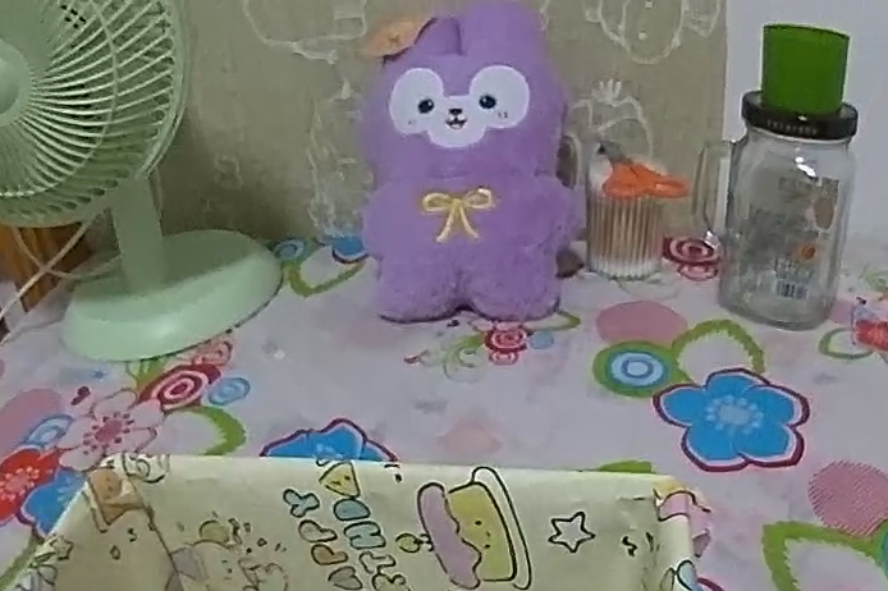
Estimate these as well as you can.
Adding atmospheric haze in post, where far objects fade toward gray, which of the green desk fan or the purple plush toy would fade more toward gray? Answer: The purple plush toy.
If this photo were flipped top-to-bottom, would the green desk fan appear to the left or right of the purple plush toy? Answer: Left.
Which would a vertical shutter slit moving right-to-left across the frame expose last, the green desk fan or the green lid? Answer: The green desk fan.
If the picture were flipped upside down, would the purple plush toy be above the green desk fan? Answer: Yes.
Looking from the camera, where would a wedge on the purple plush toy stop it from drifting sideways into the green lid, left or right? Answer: Right.
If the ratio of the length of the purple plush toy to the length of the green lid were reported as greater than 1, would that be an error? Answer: No.
